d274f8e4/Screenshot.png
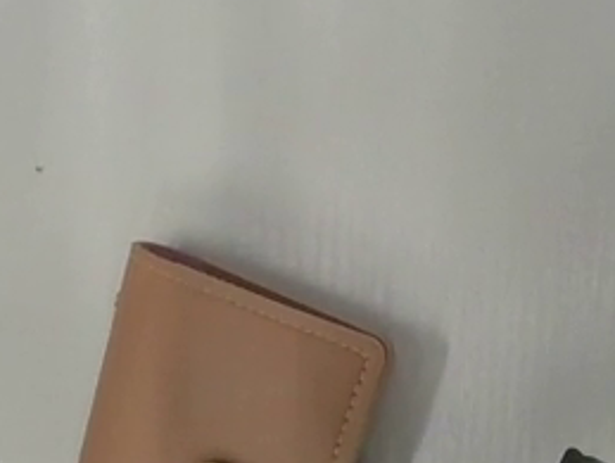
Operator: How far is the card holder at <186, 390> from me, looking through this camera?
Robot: Around 21.8 cm
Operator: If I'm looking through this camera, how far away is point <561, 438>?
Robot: Around 18.9 cm
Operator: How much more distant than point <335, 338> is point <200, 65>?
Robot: Around 4.4 cm
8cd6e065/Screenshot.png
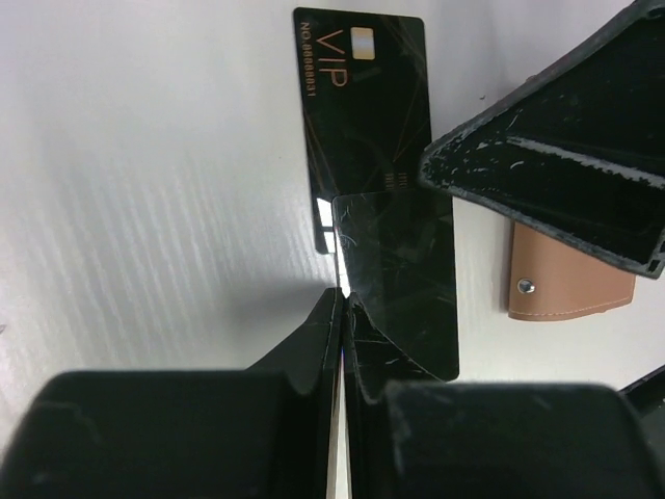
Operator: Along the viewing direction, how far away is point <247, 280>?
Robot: Around 13.8 cm
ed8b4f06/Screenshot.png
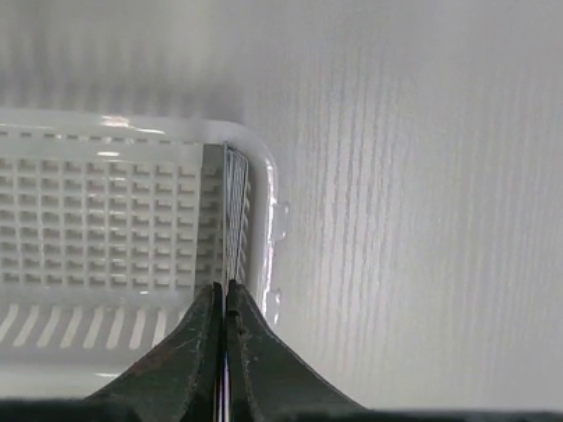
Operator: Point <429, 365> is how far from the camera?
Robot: Around 27.4 cm
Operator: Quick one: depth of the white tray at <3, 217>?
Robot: Around 22.8 cm
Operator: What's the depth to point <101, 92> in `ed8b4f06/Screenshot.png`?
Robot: Around 21.9 cm
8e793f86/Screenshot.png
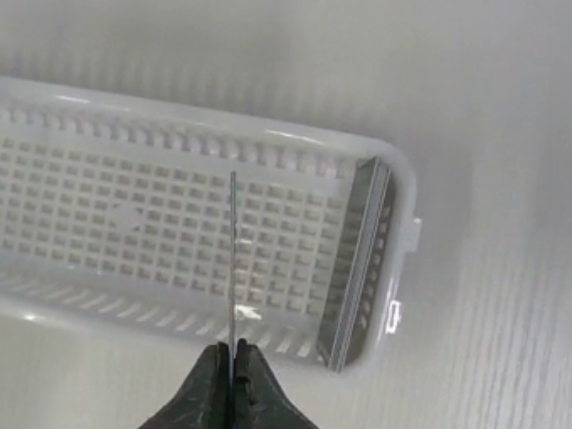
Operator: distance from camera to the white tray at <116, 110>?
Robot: Around 32.8 cm
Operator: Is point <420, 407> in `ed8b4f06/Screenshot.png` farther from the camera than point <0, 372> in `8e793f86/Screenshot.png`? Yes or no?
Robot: No
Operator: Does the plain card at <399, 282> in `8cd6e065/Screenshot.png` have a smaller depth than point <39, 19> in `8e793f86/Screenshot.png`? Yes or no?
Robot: Yes
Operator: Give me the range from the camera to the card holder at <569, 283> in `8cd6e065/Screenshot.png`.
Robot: Around 17.7 cm
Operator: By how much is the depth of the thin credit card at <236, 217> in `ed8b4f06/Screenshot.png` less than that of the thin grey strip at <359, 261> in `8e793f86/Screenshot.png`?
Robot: 7.6 cm
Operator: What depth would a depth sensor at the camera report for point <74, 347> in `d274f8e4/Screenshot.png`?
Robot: Around 26.3 cm
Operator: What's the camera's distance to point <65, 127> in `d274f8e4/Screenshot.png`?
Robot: Around 26.9 cm
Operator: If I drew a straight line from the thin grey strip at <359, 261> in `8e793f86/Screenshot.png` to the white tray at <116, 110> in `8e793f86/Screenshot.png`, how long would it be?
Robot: Around 14.0 cm
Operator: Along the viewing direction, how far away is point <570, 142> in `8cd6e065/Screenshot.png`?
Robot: Around 11.3 cm
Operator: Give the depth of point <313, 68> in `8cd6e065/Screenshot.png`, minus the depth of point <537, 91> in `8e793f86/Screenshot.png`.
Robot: -17.0 cm
